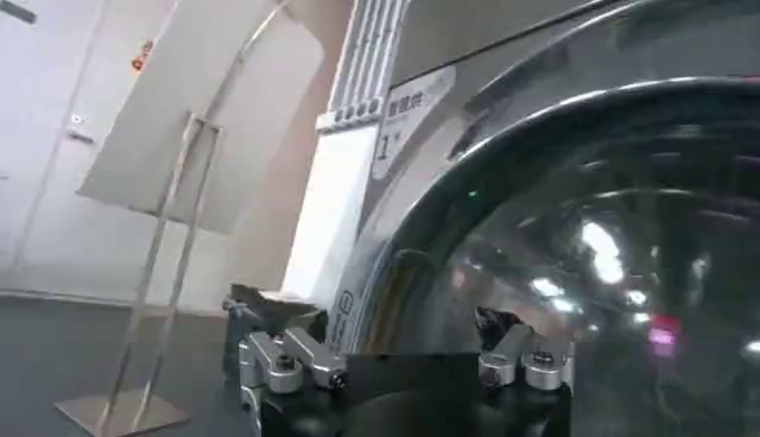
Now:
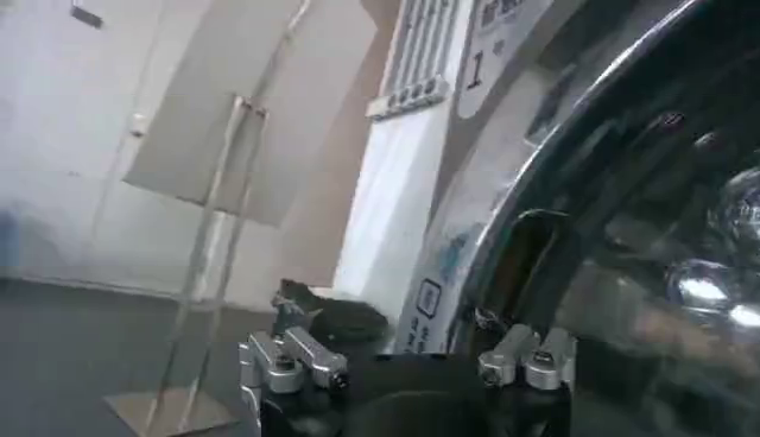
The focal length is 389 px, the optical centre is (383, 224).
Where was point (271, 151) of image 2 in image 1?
[223, 164]
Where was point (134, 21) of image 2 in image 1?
[72, 20]
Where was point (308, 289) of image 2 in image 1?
[258, 292]
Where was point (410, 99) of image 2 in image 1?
[355, 116]
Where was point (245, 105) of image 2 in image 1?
[199, 121]
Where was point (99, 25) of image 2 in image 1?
[32, 21]
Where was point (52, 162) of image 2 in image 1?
out of view
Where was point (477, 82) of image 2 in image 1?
[384, 156]
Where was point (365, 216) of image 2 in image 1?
[313, 223]
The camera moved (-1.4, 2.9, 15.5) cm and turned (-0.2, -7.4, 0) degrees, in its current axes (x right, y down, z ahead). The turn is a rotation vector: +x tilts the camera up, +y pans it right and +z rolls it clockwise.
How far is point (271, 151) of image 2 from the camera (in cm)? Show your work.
Same point in image 1: (223, 164)
Lens distortion: small
With the camera's turn undone = (223, 164) rotated by (0.2, 7.4, 0) degrees = (279, 165)
Shift in y = 165 - 151 = 14 px
Pixels from centre = 165 - 224 = -59 px
Depth = (focal length * move down - pixels from centre * move ahead) / shift = (389 * 2.9 - (-59) * 15.5) / 14 = (1128.1 - (-914.5)) / 14 = 2042.6 / 14 = 145.9 cm
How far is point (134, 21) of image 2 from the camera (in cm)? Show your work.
Same point in image 1: (72, 20)
Lens distortion: small
With the camera's turn undone = (72, 20) rotated by (0.2, 7.4, 0) degrees = (147, 36)
Shift in y = 36 - 21 = 15 px
Pixels from centre = 36 - 224 = -188 px
Depth = (focal length * move down - pixels from centre * move ahead) / shift = (389 * 2.9 - (-188) * 15.5) / 15 = (1128.1 - (-2914)) / 15 = 4042.1 / 15 = 269.5 cm
